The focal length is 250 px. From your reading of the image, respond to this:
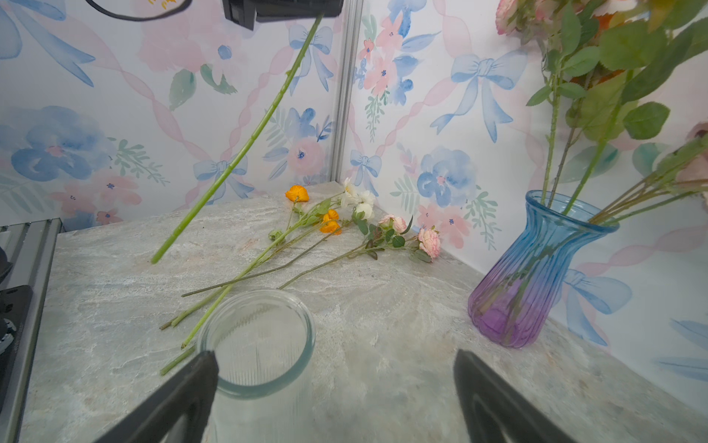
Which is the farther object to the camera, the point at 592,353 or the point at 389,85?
the point at 389,85

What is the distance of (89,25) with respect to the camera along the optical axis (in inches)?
15.87

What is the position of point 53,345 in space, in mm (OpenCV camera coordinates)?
(-387, 150, 292)

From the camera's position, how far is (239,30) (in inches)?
21.93

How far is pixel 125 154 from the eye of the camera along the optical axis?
51.2 centimetres

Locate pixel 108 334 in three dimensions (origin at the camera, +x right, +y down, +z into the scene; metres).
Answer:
(-0.336, 0.145, 0.317)

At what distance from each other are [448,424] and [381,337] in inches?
4.93

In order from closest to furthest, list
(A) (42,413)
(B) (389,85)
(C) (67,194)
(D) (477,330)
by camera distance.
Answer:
(A) (42,413), (D) (477,330), (C) (67,194), (B) (389,85)

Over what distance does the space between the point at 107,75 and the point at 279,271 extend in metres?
0.481

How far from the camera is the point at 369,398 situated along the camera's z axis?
0.320 m

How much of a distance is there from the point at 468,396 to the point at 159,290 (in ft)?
1.550

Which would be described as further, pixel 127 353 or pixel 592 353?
pixel 592 353

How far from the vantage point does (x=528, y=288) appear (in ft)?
1.291

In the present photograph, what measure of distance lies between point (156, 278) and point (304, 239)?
286mm

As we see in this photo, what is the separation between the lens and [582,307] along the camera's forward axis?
0.494 meters

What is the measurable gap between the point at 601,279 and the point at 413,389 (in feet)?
1.277

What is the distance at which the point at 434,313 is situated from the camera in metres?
0.461

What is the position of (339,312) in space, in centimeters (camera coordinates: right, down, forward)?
(-2.7, 14.4, 42.2)

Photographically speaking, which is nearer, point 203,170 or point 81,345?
point 81,345

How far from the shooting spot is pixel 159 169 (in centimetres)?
56.8

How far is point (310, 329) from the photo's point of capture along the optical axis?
0.154 meters

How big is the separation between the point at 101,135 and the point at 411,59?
2.335 ft

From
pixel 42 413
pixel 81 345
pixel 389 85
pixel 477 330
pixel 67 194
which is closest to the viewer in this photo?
pixel 42 413
